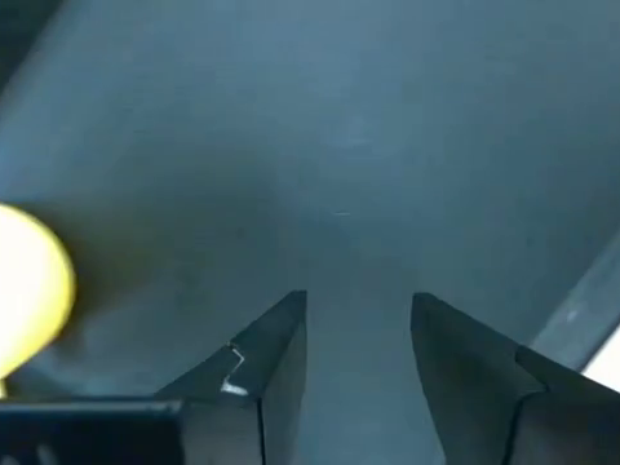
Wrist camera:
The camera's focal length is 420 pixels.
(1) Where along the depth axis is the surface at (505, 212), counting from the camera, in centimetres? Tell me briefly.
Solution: The surface at (505, 212) sits 25.3 centimetres from the camera.
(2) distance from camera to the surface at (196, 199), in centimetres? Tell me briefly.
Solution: Seen from the camera, the surface at (196, 199) lies at a depth of 24.2 centimetres.
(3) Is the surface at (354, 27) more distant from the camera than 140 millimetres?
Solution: Yes
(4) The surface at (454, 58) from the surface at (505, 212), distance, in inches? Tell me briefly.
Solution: The estimated distance from the surface at (505, 212) to the surface at (454, 58) is 3.8 inches.
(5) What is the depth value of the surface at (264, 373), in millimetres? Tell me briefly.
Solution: From the lens, the surface at (264, 373) is about 64 millimetres away.
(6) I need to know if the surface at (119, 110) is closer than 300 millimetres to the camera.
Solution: Yes
